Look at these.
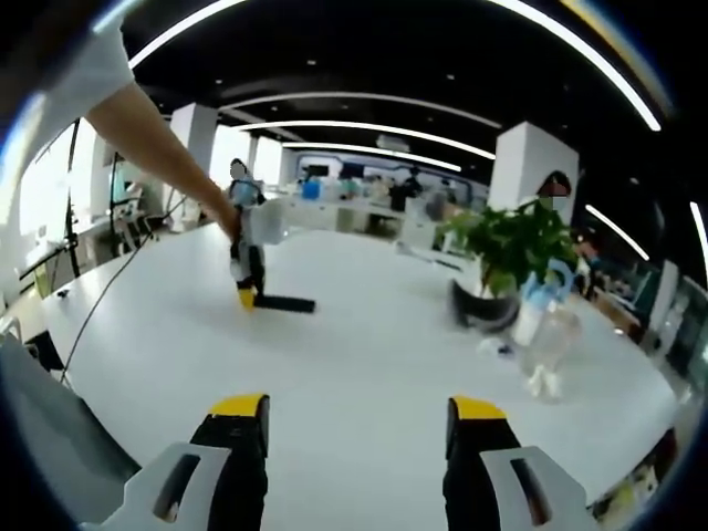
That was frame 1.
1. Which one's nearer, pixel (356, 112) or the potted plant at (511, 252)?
potted plant at (511, 252)
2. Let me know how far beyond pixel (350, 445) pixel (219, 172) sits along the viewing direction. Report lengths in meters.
3.817
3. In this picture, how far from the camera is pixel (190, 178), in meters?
0.278
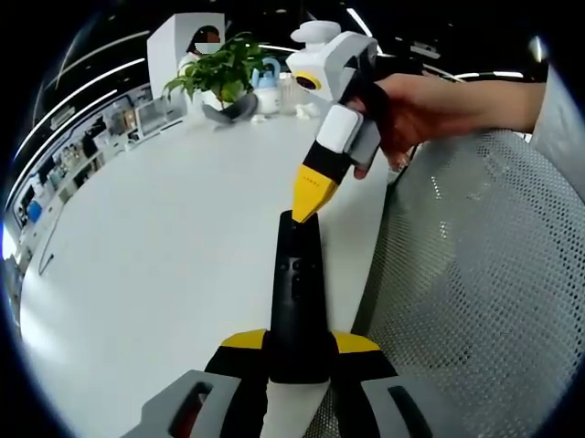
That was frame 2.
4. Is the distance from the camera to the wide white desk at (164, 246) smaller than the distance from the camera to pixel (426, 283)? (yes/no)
No.
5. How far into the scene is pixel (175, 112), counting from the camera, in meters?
1.956
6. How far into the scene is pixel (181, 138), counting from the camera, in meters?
0.466
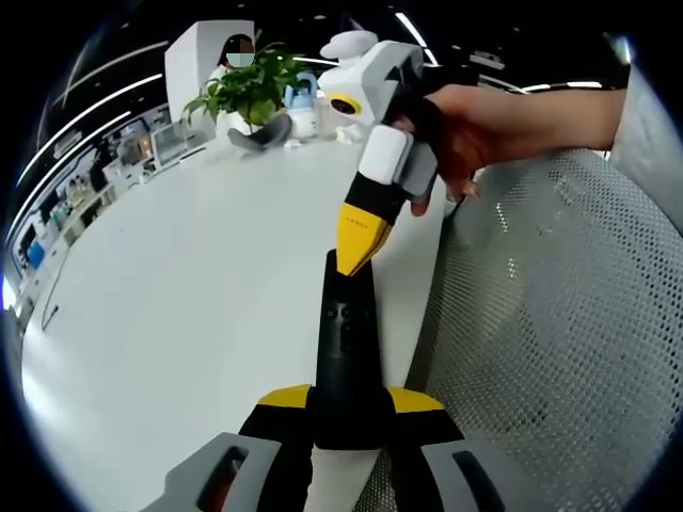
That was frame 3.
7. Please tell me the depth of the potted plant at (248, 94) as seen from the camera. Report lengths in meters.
0.405
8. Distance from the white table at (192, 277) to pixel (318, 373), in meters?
0.170
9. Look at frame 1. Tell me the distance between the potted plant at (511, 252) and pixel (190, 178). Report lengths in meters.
0.638
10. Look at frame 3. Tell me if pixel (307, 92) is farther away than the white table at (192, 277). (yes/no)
Yes.
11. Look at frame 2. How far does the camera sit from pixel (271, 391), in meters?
0.097
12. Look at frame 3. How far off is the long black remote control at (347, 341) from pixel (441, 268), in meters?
0.128
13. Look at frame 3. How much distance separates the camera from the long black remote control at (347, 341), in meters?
0.130
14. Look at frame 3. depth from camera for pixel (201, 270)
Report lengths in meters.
0.198
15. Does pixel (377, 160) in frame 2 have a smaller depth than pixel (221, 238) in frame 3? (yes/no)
No.
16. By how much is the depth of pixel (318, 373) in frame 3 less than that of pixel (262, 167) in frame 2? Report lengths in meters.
0.159
